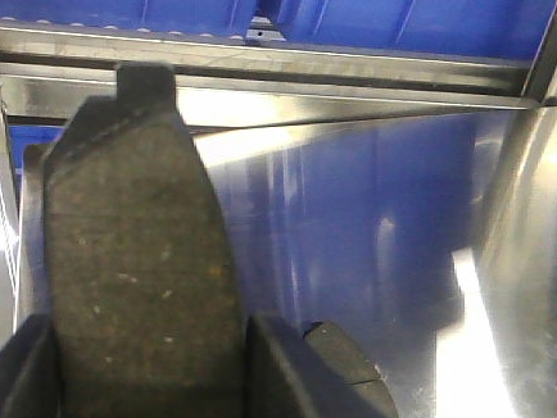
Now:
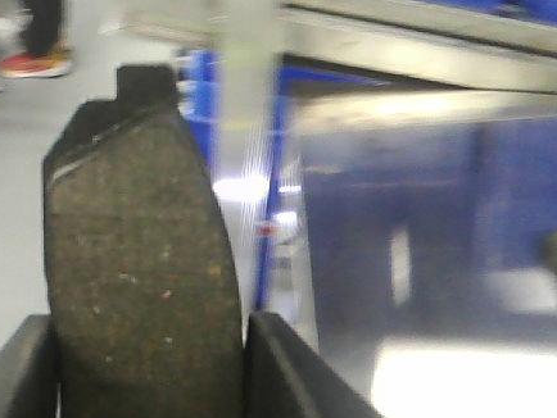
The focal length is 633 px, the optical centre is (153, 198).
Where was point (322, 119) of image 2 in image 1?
hidden
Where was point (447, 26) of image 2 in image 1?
[197, 61]
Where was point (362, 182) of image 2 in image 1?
hidden
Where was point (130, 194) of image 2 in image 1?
moved
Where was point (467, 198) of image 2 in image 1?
hidden
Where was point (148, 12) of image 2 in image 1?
out of view
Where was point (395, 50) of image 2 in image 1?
hidden
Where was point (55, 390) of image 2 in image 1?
on the gripper
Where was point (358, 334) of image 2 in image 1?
out of view
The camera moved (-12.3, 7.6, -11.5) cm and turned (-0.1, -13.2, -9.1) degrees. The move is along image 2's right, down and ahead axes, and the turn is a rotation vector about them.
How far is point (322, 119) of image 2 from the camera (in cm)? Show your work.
In image 1: hidden, so can't triangulate
Depth by eye ≈ 64.6 cm
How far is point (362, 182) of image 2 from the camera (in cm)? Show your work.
In image 1: hidden, so can't triangulate
Depth by eye ≈ 55.5 cm
